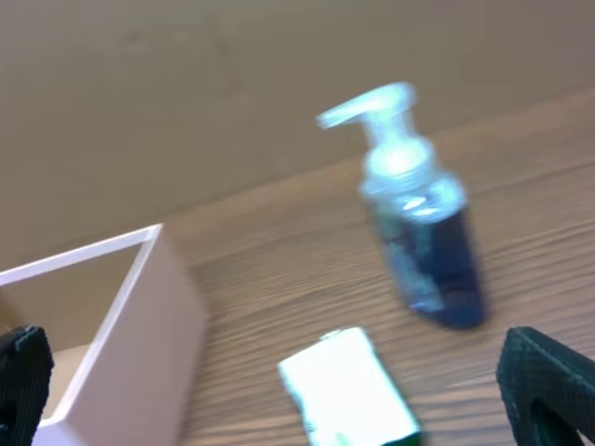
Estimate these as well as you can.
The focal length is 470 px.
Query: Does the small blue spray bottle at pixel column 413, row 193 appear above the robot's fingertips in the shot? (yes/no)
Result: yes
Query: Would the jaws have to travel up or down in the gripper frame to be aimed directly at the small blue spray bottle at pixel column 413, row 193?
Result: down
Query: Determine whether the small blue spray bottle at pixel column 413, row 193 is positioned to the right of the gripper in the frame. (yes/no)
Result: yes
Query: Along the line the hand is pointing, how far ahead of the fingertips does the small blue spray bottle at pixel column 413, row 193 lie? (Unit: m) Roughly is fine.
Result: roughly 0.19 metres
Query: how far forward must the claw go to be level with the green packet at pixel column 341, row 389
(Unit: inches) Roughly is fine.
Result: roughly 5 inches
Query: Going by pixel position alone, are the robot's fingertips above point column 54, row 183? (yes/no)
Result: no
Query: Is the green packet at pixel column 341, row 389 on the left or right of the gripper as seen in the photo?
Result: right
